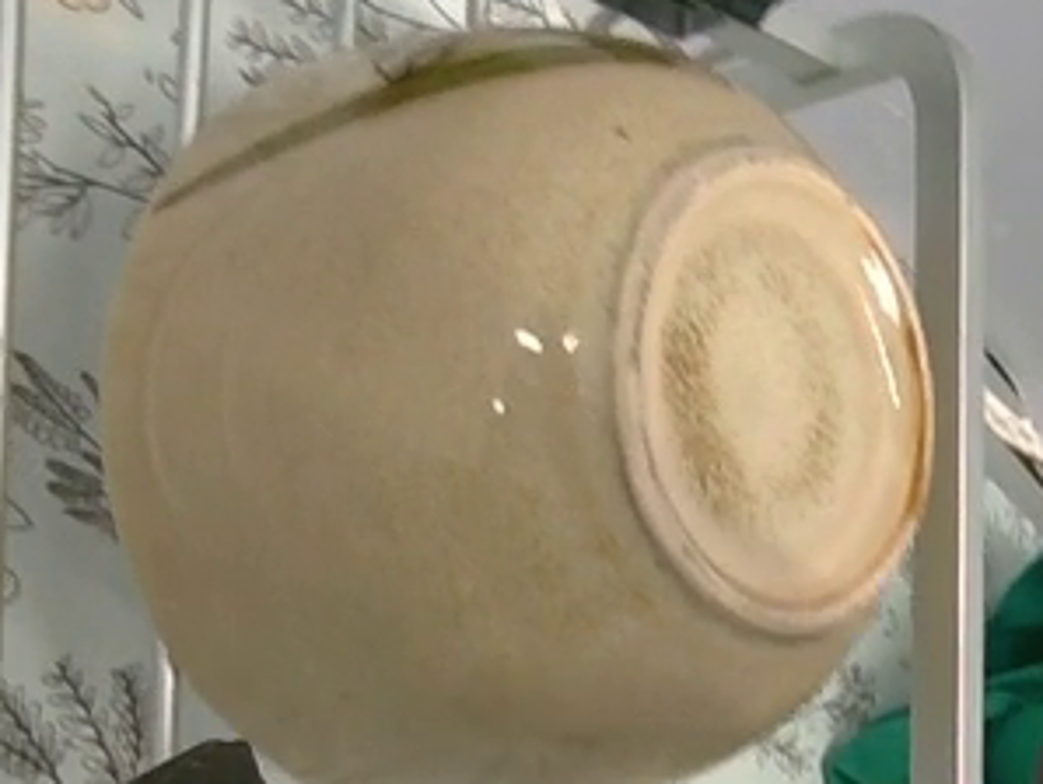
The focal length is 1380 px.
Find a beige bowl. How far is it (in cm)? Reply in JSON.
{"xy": [519, 369], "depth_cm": 14.2}
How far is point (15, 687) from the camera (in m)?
0.206
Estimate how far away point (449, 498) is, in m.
0.142
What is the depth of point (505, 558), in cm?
14.5
